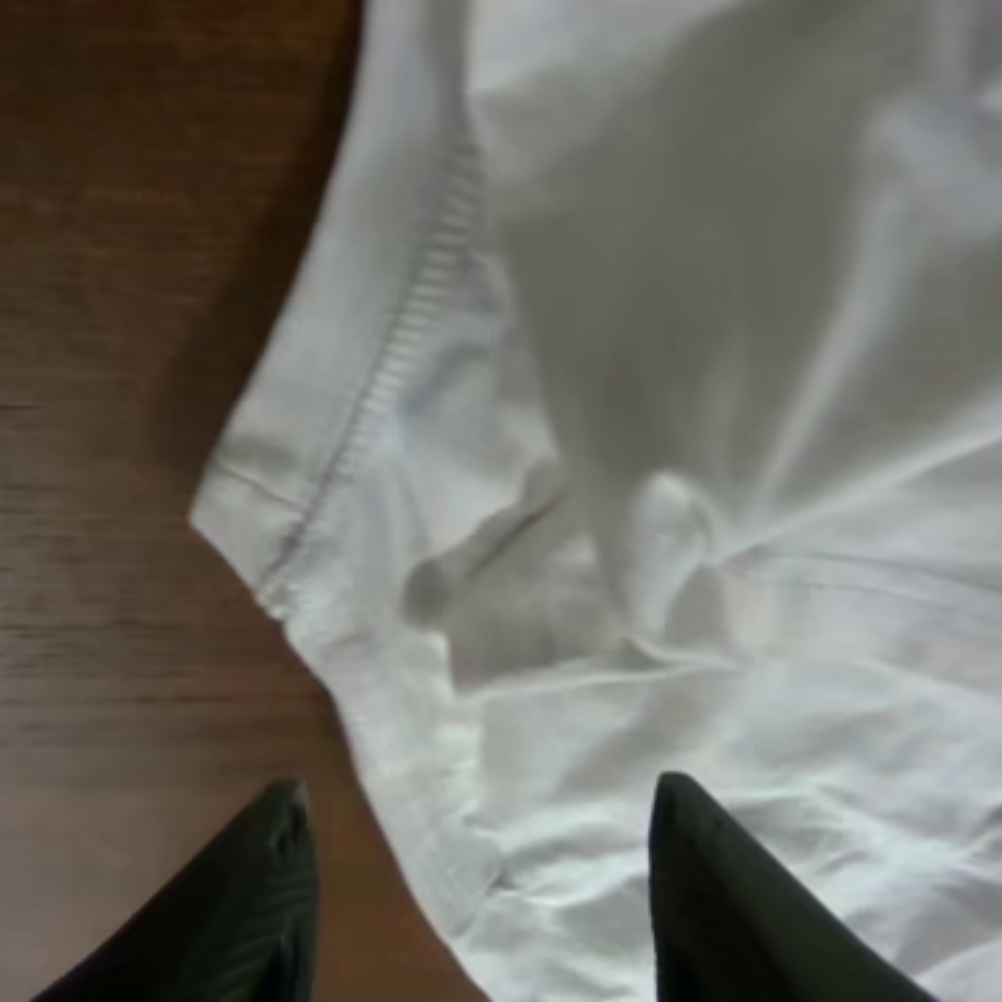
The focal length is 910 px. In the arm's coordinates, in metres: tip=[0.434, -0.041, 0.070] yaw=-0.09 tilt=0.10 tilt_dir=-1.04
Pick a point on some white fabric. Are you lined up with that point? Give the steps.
White fabric: at (800, 449)
Where the gripper would land: (460, 468)
Gap right in the image ≈ 0.062 m
Gap up in the image ≈ 0.002 m
Image right, in the arm's axes = (cos(yaw), sin(yaw)) = (cos(-0.09), sin(-0.09)) = (0.996, -0.090)
Image up, in the arm's axes = (-sin(yaw), cos(yaw)) = (0.090, 0.996)
Move = gap right · image right + gap up · image up = 0.062 · (0.996, -0.090) + 0.002 · (0.090, 0.996) = (0.062, -0.004) m
New position = tip + move = (0.434, -0.041) + (0.062, -0.004) = (0.496, -0.045) m
Length of the move = √(0.062² + (-0.004)²) = 0.062 m
Lined up (within 0.02 m)? 0.062 ≥ 0.02, so no
